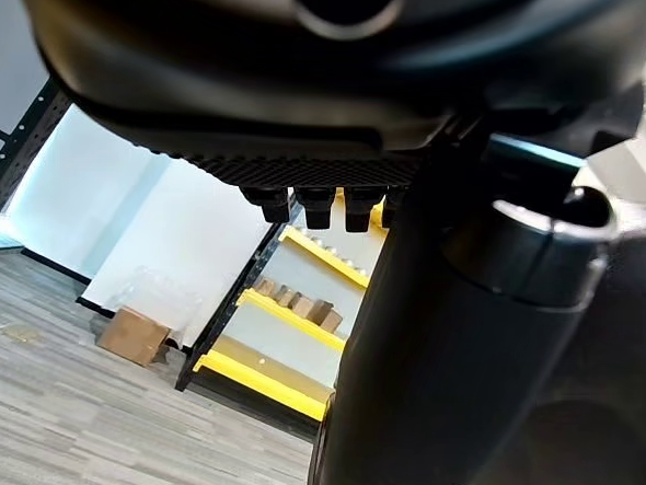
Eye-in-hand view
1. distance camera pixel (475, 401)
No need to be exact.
The camera sees pixel (475, 401) at a depth of 7 cm.
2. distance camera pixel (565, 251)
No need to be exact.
The camera sees pixel (565, 251) at a depth of 6 cm.
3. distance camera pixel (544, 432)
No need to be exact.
The camera sees pixel (544, 432) at a depth of 10 cm.
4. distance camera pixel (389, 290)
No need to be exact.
The camera sees pixel (389, 290) at a depth of 8 cm.
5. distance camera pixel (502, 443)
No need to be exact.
The camera sees pixel (502, 443) at a depth of 8 cm.
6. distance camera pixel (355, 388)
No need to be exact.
The camera sees pixel (355, 388) at a depth of 9 cm.
